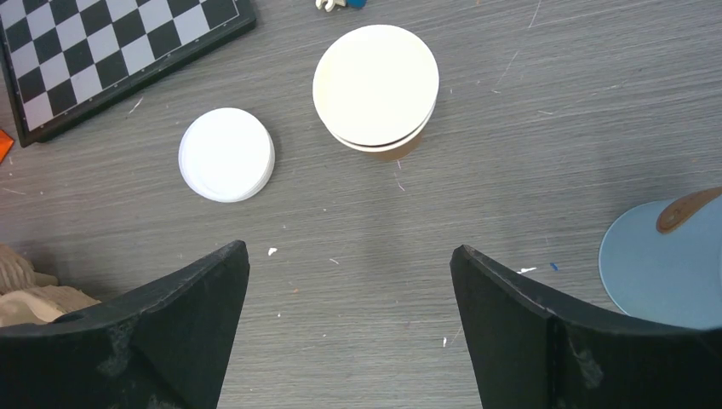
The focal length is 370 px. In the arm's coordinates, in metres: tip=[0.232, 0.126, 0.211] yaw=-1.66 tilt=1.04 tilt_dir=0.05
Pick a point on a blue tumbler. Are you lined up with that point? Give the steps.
Blue tumbler: pixel (647, 273)
Going straight down, the gripper lands at: (402, 259)
Offset right in the image ≈ 0.169 m
Offset up in the image ≈ -0.010 m
Image right, in the arm's axes = (cos(yaw), sin(yaw)) = (cos(-1.66), sin(-1.66)) = (-0.089, -0.996)
Image up, in the arm's axes = (-sin(yaw), cos(yaw)) = (0.996, -0.089)
Move = offset right * image right + offset up * image up = 0.169 * (-0.089, -0.996) + (-0.010) * (0.996, -0.089) = (-0.025, -0.167) m
New position = tip + move = (0.232, 0.126) + (-0.025, -0.167) = (0.207, -0.041) m
Distance to move = sqrt((-0.025)^2 + (-0.167)^2) = 0.169 m
Lined up (within 0.02 m)? 0.169 >= 0.02, so no
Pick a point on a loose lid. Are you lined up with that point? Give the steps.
Loose lid: pixel (226, 154)
Going straight down, the gripper lands at: (402, 259)
Offset right in the image ≈ -0.168 m
Offset up in the image ≈ 0.103 m
Image right, in the arm's axes = (cos(yaw), sin(yaw)) = (cos(-1.66), sin(-1.66)) = (-0.089, -0.996)
Image up, in the arm's axes = (-sin(yaw), cos(yaw)) = (0.996, -0.089)
Move = offset right * image right + offset up * image up = -0.168 * (-0.089, -0.996) + 0.103 * (0.996, -0.089) = (0.118, 0.158) m
New position = tip + move = (0.232, 0.126) + (0.118, 0.158) = (0.350, 0.284) m
Distance to move = sqrt(0.118^2 + 0.158^2) = 0.197 m
Lined up (within 0.02 m)? 0.197 >= 0.02, so no
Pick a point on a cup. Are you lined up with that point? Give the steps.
Cup: pixel (376, 85)
Going straight down, the gripper lands at: (402, 259)
Offset right in the image ≈ -0.004 m
Offset up in the image ≈ 0.118 m
Image right, in the arm's axes = (cos(yaw), sin(yaw)) = (cos(-1.66), sin(-1.66)) = (-0.089, -0.996)
Image up, in the arm's axes = (-sin(yaw), cos(yaw)) = (0.996, -0.089)
Move = offset right * image right + offset up * image up = -0.004 * (-0.089, -0.996) + 0.118 * (0.996, -0.089) = (0.118, -0.007) m
New position = tip + move = (0.232, 0.126) + (0.118, -0.007) = (0.350, 0.119) m
Distance to move = sqrt(0.118^2 + (-0.007)^2) = 0.118 m
Lined up (within 0.02 m)? 0.118 >= 0.02, so no
